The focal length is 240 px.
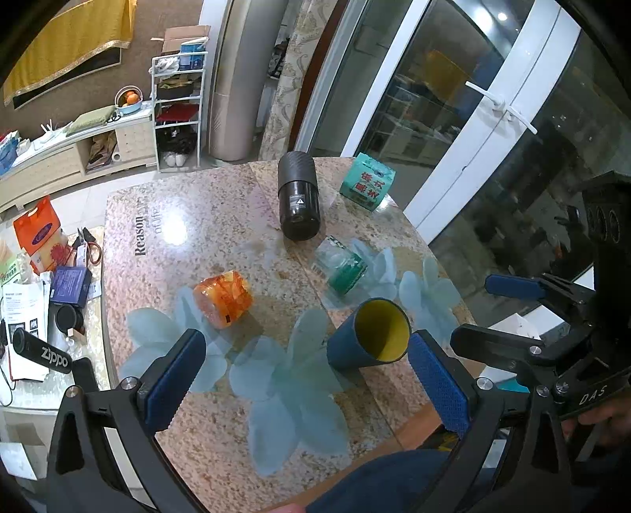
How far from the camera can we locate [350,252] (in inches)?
14.48

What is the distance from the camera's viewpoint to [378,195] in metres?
0.476

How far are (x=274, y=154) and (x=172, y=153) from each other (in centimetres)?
74.2

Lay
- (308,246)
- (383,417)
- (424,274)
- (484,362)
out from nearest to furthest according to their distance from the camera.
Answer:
(484,362)
(383,417)
(308,246)
(424,274)

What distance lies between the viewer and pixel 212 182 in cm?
45.0

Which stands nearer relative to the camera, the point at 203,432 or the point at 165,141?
the point at 203,432

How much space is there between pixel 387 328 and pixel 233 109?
1560mm

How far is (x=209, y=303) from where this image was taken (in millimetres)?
263

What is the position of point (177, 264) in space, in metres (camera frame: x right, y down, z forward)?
(-0.207, 0.004, 0.336)

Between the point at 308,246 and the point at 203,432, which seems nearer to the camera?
the point at 203,432

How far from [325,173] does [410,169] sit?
2360mm

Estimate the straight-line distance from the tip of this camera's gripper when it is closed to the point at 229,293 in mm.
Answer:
174

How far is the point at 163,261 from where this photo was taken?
330mm

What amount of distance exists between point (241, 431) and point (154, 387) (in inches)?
9.75

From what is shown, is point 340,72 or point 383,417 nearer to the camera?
point 383,417

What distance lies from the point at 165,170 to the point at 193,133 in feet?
1.092

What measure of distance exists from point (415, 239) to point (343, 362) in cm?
37.0

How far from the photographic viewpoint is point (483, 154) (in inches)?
22.64

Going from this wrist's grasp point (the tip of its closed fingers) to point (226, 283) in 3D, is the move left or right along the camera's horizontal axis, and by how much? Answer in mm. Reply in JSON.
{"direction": "left", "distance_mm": 103}

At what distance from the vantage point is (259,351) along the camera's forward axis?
307mm

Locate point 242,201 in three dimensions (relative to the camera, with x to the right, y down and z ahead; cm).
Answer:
(-13.1, -11.7, 44.4)

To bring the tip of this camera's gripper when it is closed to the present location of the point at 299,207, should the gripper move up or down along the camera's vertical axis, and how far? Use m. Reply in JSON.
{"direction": "up", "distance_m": 0.122}

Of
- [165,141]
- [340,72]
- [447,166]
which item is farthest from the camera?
[165,141]

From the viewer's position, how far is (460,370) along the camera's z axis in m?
0.074

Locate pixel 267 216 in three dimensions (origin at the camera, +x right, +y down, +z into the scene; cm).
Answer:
(-8.0, -8.5, 44.0)

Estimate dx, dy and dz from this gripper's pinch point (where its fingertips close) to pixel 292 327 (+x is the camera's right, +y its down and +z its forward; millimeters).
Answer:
(-25, 60, 209)

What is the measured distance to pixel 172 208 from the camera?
1.270 ft
